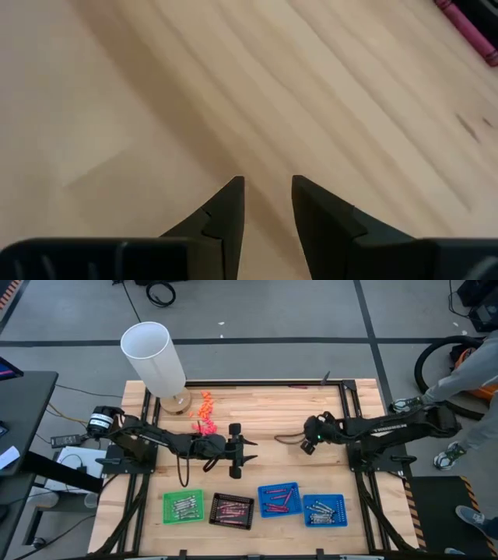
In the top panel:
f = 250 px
> In 3D, how far are the fingertips from the loose maroon crayon at column 469, row 31? Measure in cm. Number only.
25.2
